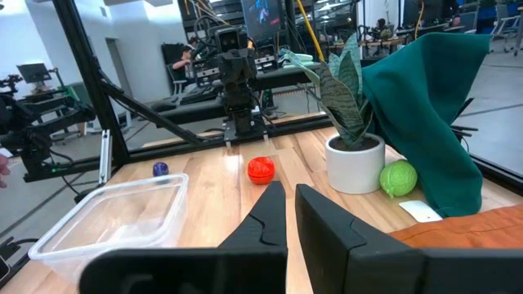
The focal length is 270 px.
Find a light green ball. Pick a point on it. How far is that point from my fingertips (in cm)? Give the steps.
Where the fingertips would meet: at (285, 194), depth ≈ 10.9 cm
Light green ball: at (399, 179), depth ≈ 39.5 cm
Ahead = object depth - fingertip depth = 39.5 - 10.9 = 28.6 cm
Right of the fingertips ≈ 19.9 cm
Down from the fingertips ≈ 2.6 cm
Total distance = √(ahead² + right² + down²) = √(28.6² + 19.9² + 2.6²) = 34.9 cm
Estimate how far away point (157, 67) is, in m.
4.984
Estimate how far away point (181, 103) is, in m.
1.192
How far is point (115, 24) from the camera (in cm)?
466.0
